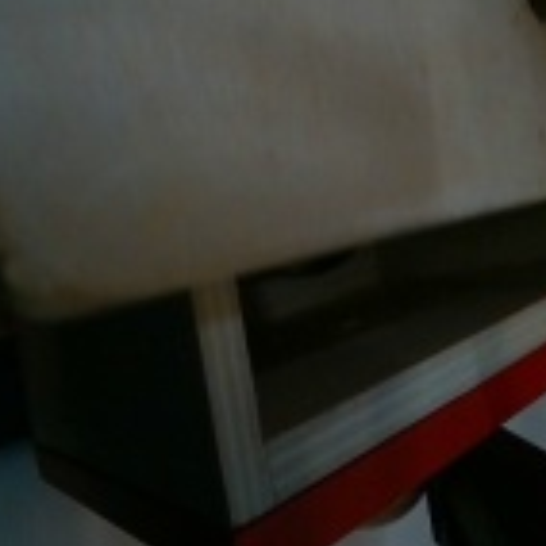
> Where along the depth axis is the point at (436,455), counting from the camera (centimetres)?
Estimated at 9.2 centimetres.
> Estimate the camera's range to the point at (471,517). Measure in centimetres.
I'd estimate 9.0 centimetres.
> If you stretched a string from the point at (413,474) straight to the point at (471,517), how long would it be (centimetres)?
It's about 1.1 centimetres.
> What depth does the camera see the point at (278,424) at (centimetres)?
It's roughly 8.3 centimetres from the lens.
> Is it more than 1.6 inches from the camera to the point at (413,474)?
yep
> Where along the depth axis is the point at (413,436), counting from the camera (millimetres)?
Looks like 89 millimetres.
